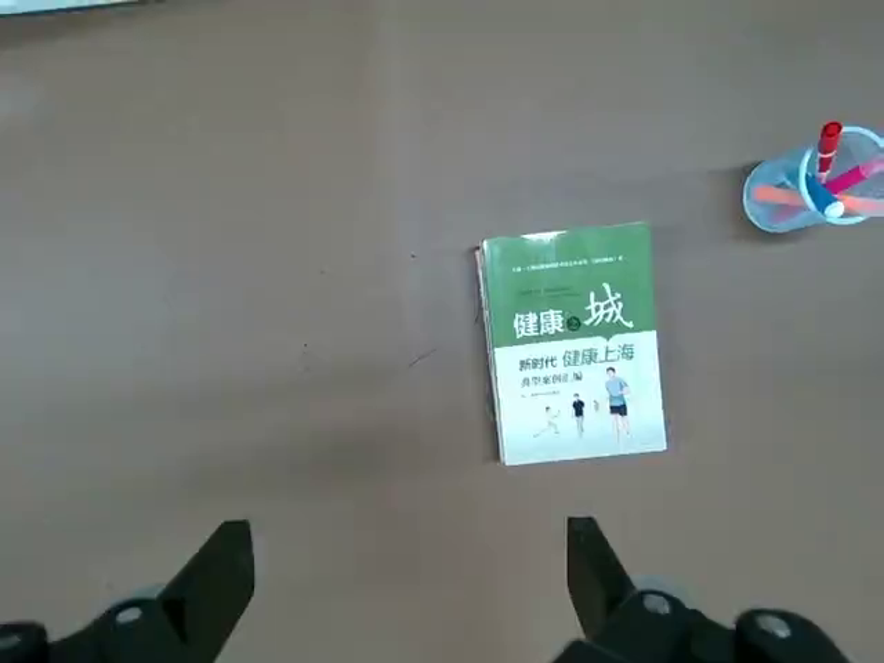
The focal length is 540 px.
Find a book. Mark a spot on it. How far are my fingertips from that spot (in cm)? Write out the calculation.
Where the fingertips would meet: pixel (414, 521), depth ≈ 15.6 cm
Book: pixel (567, 296), depth ≈ 55.5 cm
Forward = object depth − fingertip depth = 55.5 − 15.6 = 39.9 cm
Right of the fingertips ≈ 13.6 cm
Down from the fingertips ≈ -9.4 cm
Distance = √(forward² + right² + down²) = √(39.9² + 13.6² + (-9.4)²) = 43.2 cm
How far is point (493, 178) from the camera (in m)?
0.589
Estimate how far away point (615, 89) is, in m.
0.585
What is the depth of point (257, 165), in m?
0.586
